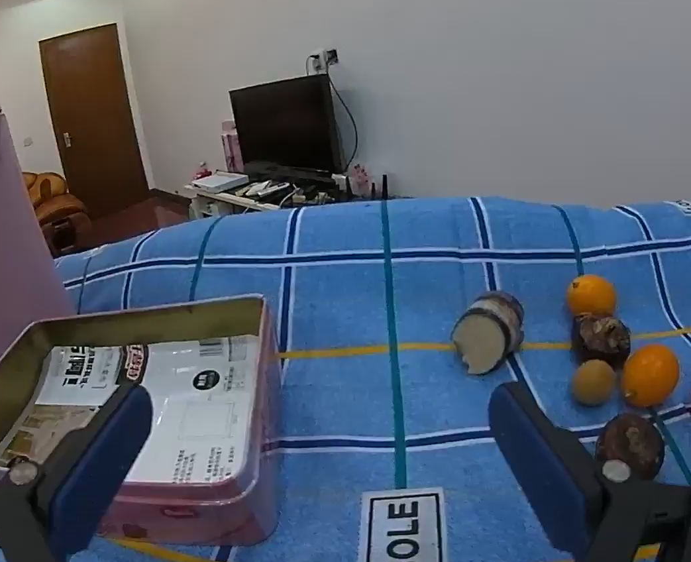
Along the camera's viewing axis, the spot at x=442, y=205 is 331 mm out.
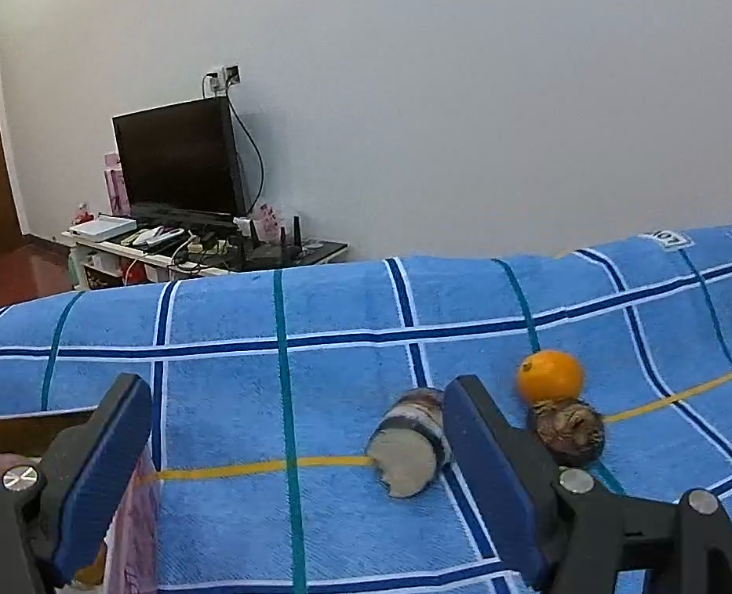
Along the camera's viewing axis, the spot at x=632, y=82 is 972 mm out.
